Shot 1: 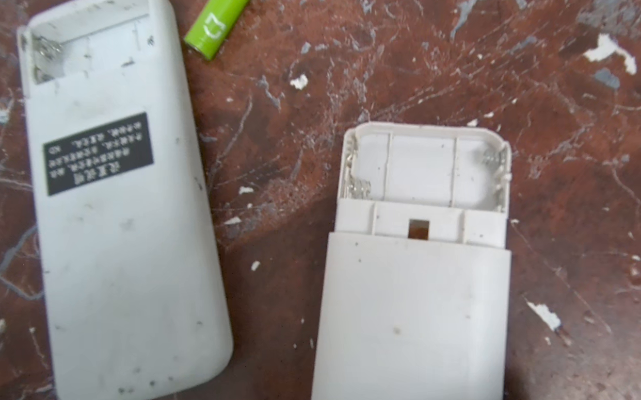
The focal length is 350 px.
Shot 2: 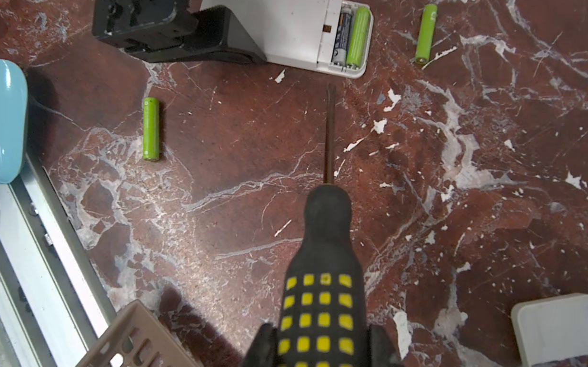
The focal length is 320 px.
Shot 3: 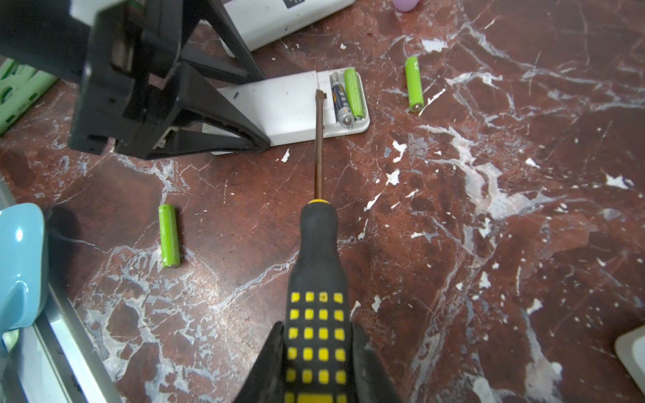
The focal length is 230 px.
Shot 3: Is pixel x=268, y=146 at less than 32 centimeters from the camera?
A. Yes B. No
A. Yes

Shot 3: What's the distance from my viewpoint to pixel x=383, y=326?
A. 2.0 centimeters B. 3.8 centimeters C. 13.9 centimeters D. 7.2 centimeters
C. 13.9 centimeters

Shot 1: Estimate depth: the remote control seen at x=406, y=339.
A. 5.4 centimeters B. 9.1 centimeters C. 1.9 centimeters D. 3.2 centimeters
B. 9.1 centimeters

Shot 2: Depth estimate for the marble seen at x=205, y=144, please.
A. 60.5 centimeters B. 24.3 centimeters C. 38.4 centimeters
B. 24.3 centimeters

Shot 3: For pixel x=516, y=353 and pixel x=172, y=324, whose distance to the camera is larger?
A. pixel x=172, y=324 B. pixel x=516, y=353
A. pixel x=172, y=324

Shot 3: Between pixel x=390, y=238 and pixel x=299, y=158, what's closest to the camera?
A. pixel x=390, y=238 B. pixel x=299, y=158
A. pixel x=390, y=238

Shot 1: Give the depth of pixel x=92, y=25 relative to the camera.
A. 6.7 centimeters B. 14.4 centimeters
B. 14.4 centimeters

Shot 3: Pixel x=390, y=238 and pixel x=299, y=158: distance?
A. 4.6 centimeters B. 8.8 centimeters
B. 8.8 centimeters

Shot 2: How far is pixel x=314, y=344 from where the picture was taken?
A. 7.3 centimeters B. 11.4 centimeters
A. 7.3 centimeters

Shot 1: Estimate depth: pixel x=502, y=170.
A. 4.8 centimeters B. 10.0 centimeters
B. 10.0 centimeters

